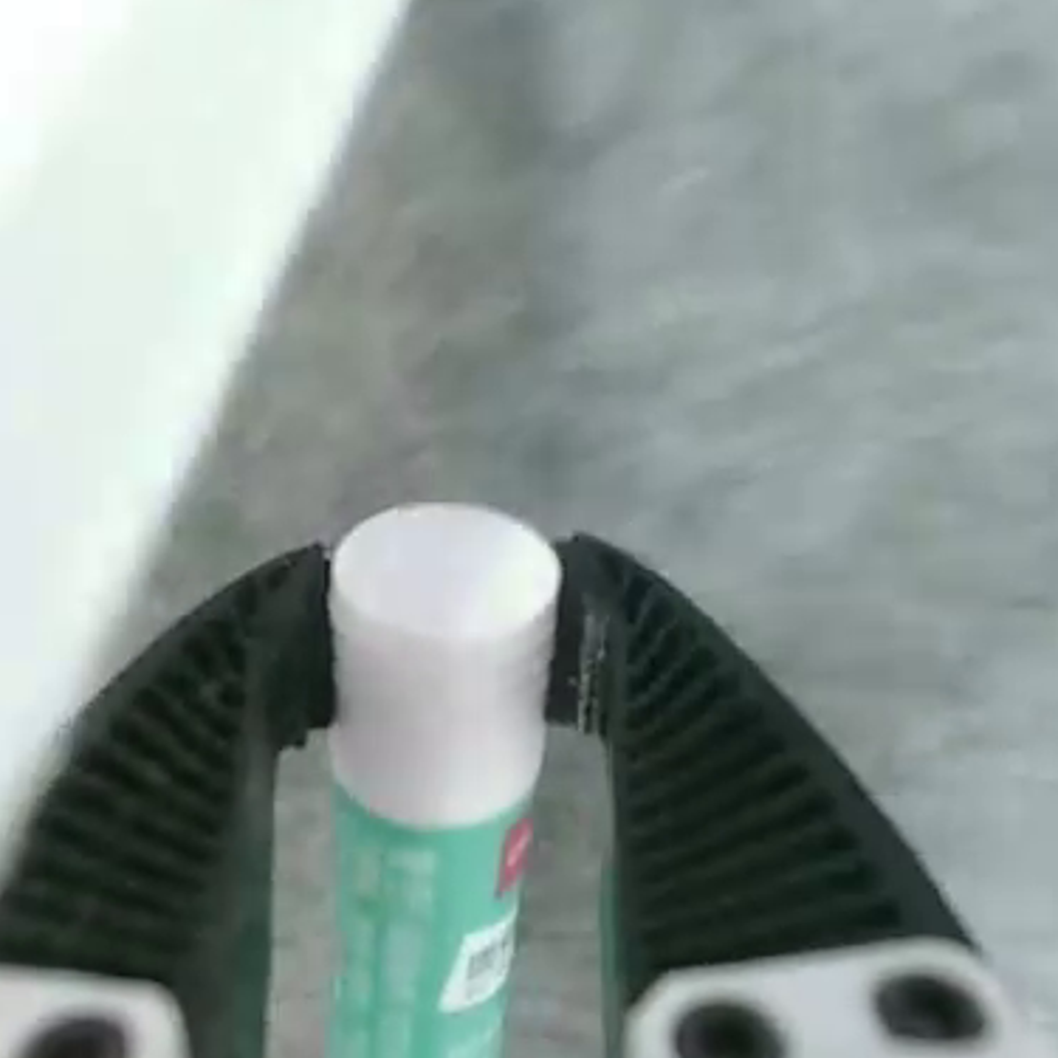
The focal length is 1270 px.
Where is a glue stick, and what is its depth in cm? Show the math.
Pixel: (441, 605)
Edge pixels: (337, 808), (529, 808)
Apparent size = 529 - 337 = 192 px
Actual size ~ 1.9 cm
Distance = focal length * actual size / apparent size = 1270 * 1.9 / 192 = 12.6 cm
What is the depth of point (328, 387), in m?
0.14
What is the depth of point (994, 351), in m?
0.14
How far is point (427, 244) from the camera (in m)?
0.14
